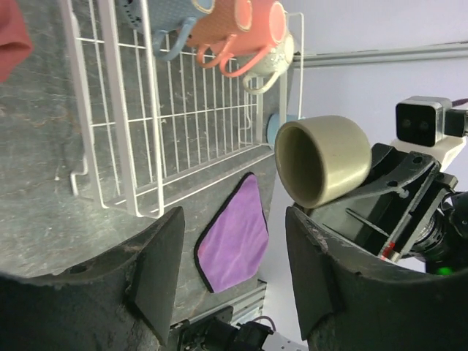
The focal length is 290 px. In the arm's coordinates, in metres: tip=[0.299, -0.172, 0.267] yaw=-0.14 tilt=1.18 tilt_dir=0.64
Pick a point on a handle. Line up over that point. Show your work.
Handle: pixel (189, 22)
Spot straight below the gripper: (6, 173)
Error right in the picture ≈ 0.129 m
Error up in the picture ≈ 0.152 m
Picture right, in the arm's axes = (cos(yaw), sin(yaw)) = (cos(-0.14), sin(-0.14)) = (0.990, -0.140)
Picture up, in the arm's axes = (-sin(yaw), cos(yaw)) = (0.140, 0.990)
Move = error right · picture right + error up · picture up = 0.129 · (0.990, -0.140) + 0.152 · (0.140, 0.990) = (0.149, 0.132) m
Target = tip + move = (0.299, -0.172) + (0.149, 0.132) = (0.448, -0.040) m
Distance to move = √(0.149² + 0.132²) = 0.199 m
Lined up to begin with (within 0.02 m)? 0.199 ≥ 0.02, so no
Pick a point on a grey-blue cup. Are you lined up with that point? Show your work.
Grey-blue cup: pixel (170, 14)
Spot straight below the gripper: (6, 173)
Error right in the picture ≈ 0.118 m
Error up in the picture ≈ 0.158 m
Picture right, in the arm's axes = (cos(yaw), sin(yaw)) = (cos(-0.14), sin(-0.14)) = (0.990, -0.140)
Picture up, in the arm's axes = (-sin(yaw), cos(yaw)) = (0.140, 0.990)
Move = error right · picture right + error up · picture up = 0.118 · (0.990, -0.140) + 0.158 · (0.140, 0.990) = (0.139, 0.140) m
Target = tip + move = (0.299, -0.172) + (0.139, 0.140) = (0.438, -0.032) m
Distance to move = √(0.139² + 0.140²) = 0.197 m
Lined up (within 0.02 m)? 0.197 ≥ 0.02, so no
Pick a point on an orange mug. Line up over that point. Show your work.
Orange mug: pixel (229, 20)
Spot straight below the gripper: (6, 173)
Error right in the picture ≈ 0.198 m
Error up in the picture ≈ 0.172 m
Picture right, in the arm's axes = (cos(yaw), sin(yaw)) = (cos(-0.14), sin(-0.14)) = (0.990, -0.140)
Picture up, in the arm's axes = (-sin(yaw), cos(yaw)) = (0.140, 0.990)
Move = error right · picture right + error up · picture up = 0.198 · (0.990, -0.140) + 0.172 · (0.140, 0.990) = (0.220, 0.143) m
Target = tip + move = (0.299, -0.172) + (0.220, 0.143) = (0.519, -0.029) m
Distance to move = √(0.220² + 0.143²) = 0.262 m
Lined up to begin with (within 0.02 m)? 0.262 ≥ 0.02, so no
